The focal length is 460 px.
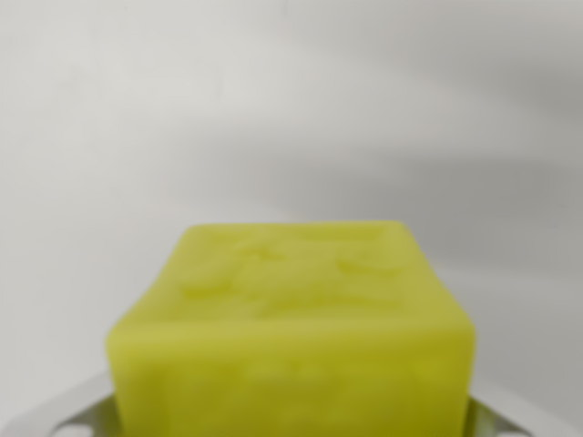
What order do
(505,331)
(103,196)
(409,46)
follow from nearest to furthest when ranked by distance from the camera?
(409,46) < (103,196) < (505,331)

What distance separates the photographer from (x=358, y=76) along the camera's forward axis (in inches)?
8.74

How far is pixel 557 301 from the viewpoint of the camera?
257mm

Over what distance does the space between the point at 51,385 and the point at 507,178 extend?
280 millimetres

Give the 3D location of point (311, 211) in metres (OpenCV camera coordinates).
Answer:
(0.007, -0.004, 0.242)

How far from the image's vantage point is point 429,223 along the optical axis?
0.801 feet

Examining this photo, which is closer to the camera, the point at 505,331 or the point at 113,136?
the point at 113,136

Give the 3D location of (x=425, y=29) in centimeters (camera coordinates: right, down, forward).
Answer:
(5.9, -8.9, 21.6)

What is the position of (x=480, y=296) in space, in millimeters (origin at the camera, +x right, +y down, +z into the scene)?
(101, 42, 257)

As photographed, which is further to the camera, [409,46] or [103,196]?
[103,196]

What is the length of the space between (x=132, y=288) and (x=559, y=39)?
0.249 m

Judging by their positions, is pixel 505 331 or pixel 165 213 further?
pixel 505 331

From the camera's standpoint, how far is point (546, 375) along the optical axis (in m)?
0.271

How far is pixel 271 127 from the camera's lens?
22.9 centimetres

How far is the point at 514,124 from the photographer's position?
0.229 metres

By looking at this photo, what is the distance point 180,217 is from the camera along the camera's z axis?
0.243 m

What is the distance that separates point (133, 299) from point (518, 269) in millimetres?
211

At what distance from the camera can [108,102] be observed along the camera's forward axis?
0.739ft

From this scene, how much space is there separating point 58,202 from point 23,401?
129mm

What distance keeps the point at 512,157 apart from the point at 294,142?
0.110 metres

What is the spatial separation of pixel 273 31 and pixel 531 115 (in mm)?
131

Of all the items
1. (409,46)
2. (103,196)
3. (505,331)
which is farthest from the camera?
(505,331)

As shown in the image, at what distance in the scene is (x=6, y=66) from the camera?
220 mm
